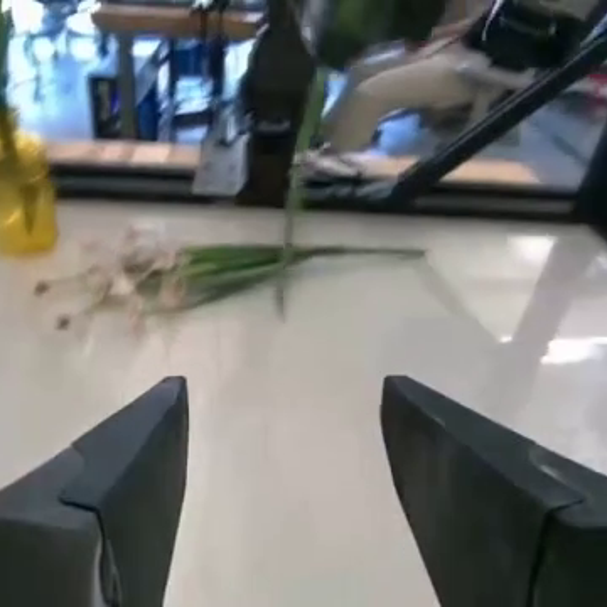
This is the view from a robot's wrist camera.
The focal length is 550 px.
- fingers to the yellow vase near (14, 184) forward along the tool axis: 15 in
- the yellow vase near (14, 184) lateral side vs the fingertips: Left
